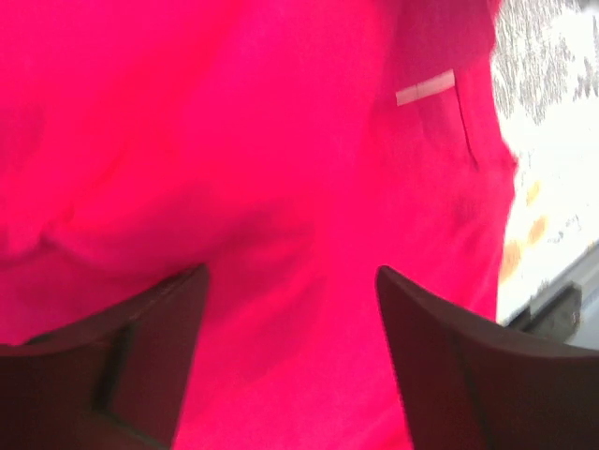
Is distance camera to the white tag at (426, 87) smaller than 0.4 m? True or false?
True

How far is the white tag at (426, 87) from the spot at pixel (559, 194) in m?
About 0.184 m

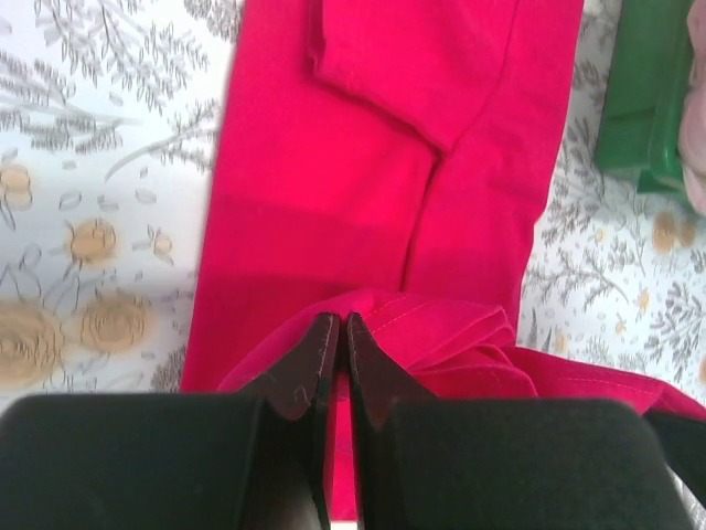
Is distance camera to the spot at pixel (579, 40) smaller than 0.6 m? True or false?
True

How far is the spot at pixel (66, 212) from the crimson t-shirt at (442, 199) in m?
About 0.200 m

